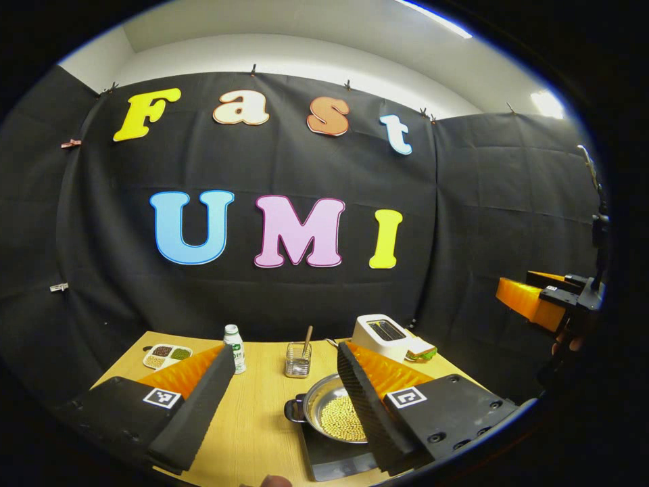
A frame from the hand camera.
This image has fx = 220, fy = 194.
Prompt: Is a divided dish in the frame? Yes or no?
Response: yes

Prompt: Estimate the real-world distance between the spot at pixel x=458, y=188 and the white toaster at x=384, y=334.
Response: approx 0.893 meters

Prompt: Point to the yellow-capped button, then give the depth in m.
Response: I can't tell, because I don't see any yellow-capped button.

